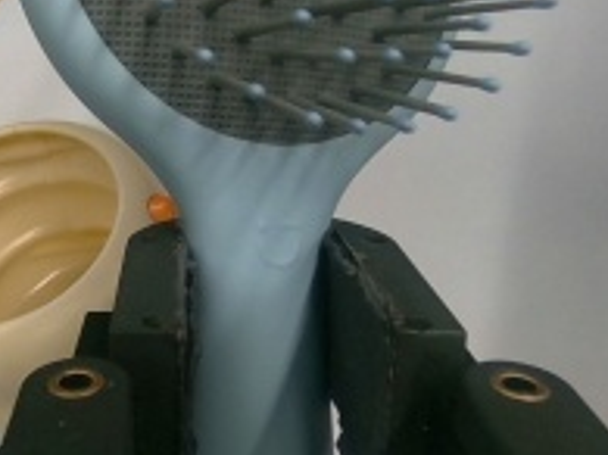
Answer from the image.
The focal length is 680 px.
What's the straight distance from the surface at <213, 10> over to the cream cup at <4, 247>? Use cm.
approx. 20.4 cm
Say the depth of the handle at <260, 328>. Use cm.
approx. 9.0 cm
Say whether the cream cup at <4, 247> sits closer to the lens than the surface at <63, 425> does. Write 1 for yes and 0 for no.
0
